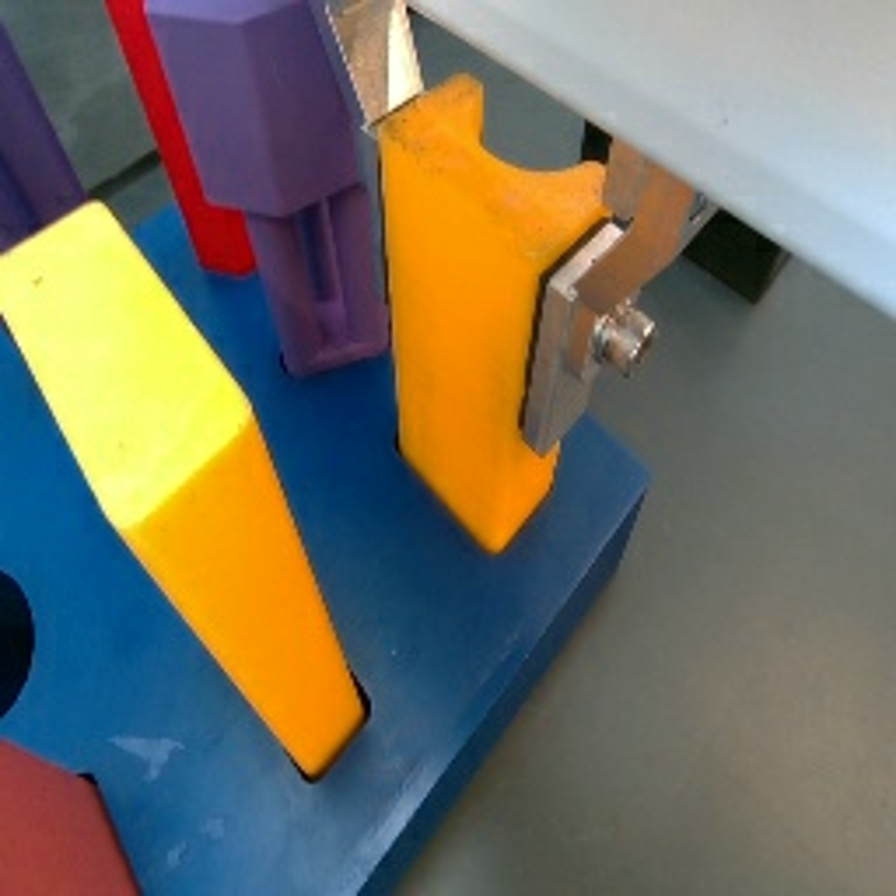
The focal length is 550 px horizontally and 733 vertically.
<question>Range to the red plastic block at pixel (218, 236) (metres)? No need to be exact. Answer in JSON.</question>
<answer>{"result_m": 0.23}</answer>
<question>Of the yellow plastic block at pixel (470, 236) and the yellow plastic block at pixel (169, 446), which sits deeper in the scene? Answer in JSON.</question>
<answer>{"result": "yellow plastic block at pixel (470, 236)"}</answer>
